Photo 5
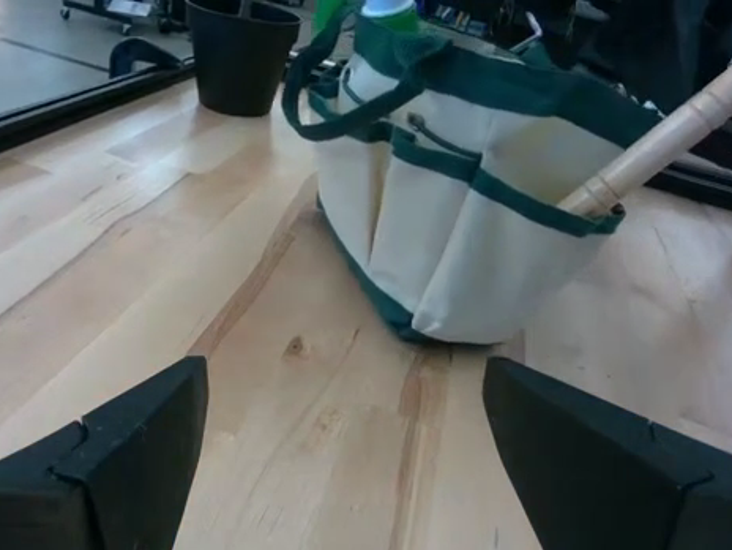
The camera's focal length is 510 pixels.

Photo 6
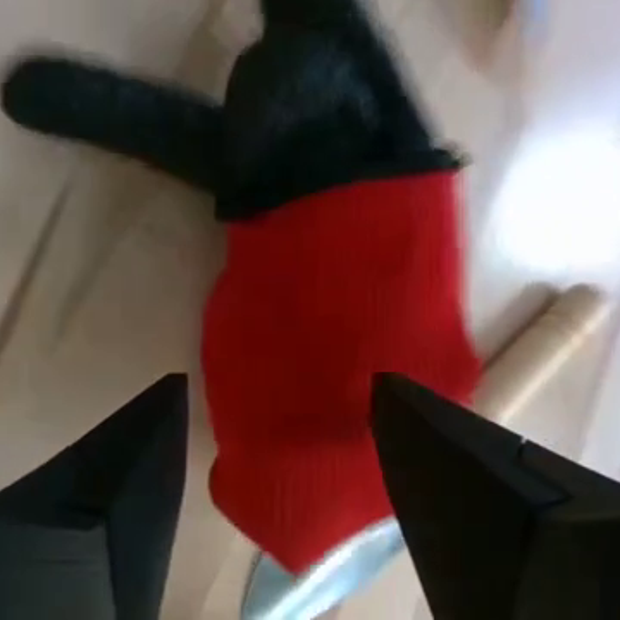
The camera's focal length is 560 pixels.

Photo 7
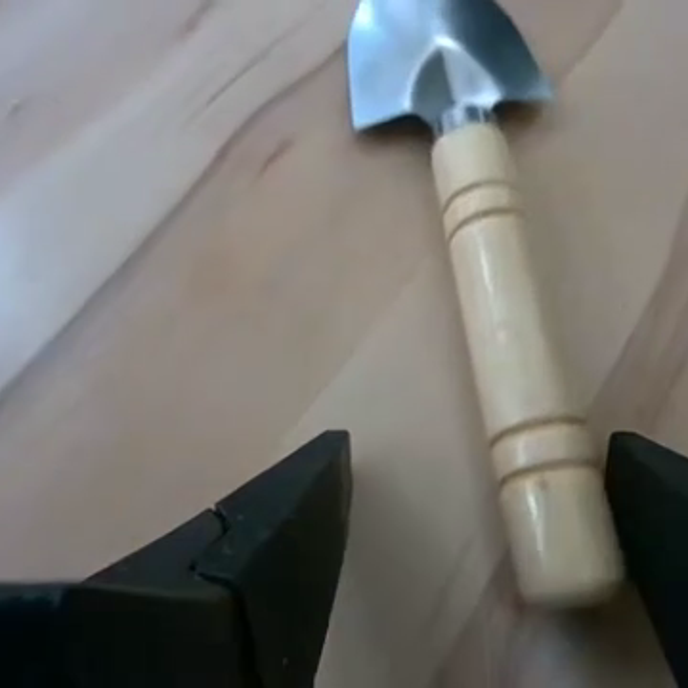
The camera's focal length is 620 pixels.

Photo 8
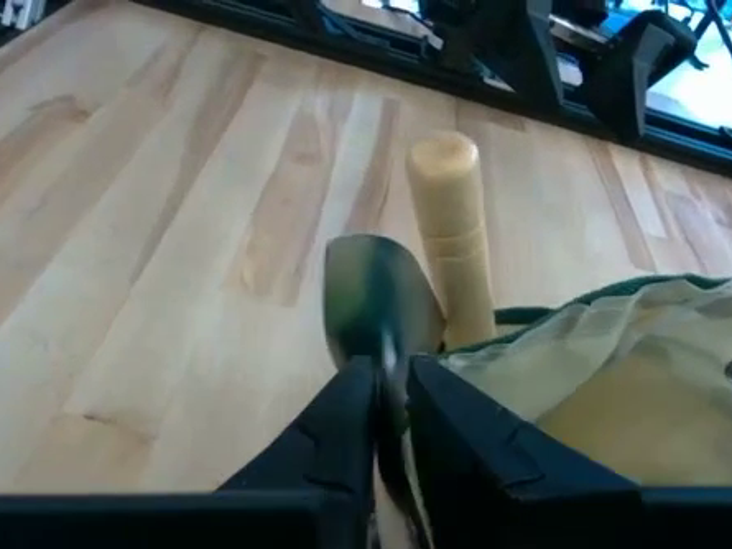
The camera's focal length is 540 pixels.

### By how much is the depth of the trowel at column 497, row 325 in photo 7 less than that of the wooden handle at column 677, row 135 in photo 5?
7.6 cm

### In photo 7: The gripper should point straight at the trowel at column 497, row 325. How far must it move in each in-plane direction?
Right 0.3 cm, then up 1.9 cm

